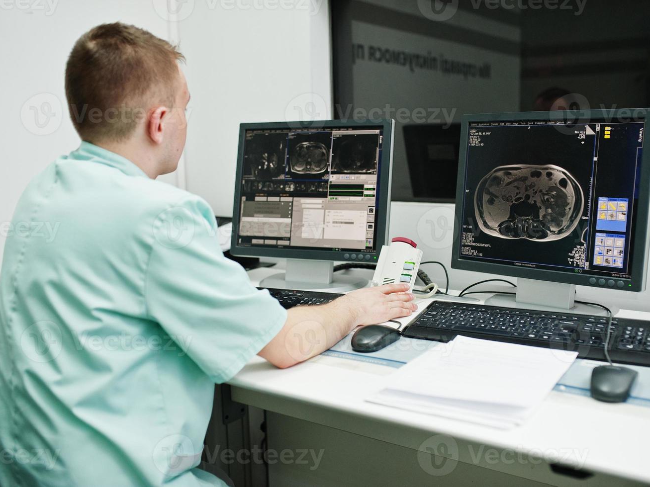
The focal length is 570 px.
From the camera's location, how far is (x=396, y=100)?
2.13 m

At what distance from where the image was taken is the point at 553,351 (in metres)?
1.07

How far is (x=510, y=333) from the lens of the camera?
1.14 m

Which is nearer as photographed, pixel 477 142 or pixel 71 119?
pixel 71 119

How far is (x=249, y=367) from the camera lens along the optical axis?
1.07 meters

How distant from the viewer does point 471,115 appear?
1455 millimetres

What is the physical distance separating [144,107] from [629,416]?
95 cm

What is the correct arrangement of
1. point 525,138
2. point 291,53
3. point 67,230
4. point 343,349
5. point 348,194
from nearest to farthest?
point 67,230
point 343,349
point 525,138
point 348,194
point 291,53

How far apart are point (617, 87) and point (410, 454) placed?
1.26 m

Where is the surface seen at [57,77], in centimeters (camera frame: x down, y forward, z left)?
(-56, 193, 90)

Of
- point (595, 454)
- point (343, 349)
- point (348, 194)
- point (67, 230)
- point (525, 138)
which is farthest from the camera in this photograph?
point (348, 194)

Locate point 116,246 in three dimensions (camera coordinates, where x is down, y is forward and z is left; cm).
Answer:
(1, 90, 33)

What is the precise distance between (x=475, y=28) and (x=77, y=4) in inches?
54.4

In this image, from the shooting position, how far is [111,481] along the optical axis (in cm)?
91

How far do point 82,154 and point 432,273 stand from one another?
1162mm

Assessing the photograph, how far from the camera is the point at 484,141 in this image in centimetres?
144

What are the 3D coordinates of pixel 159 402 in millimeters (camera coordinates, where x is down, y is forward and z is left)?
(265, 951, 275)

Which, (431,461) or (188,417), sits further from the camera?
(431,461)

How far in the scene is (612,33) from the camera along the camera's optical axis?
1698 mm

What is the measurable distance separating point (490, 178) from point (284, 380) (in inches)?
30.1

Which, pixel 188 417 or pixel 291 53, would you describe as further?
pixel 291 53

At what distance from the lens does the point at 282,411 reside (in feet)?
3.66

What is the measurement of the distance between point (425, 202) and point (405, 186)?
0.86 ft
